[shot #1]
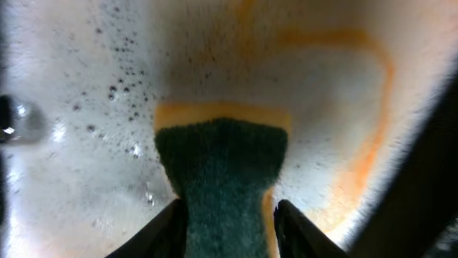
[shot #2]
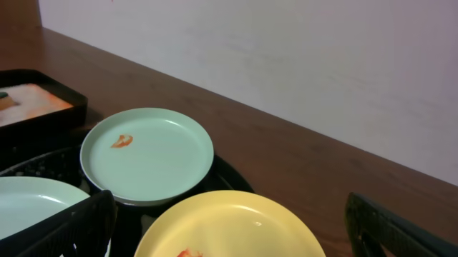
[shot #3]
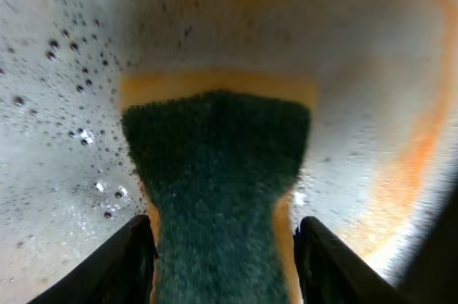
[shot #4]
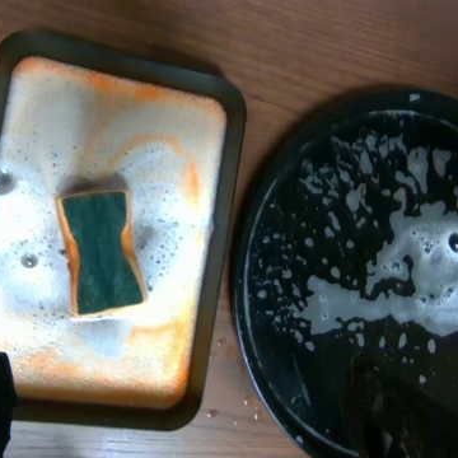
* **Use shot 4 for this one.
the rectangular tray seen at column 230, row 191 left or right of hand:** right
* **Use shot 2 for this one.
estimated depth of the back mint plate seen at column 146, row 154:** 0.35 meters
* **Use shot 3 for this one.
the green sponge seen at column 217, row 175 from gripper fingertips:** 0.02 meters
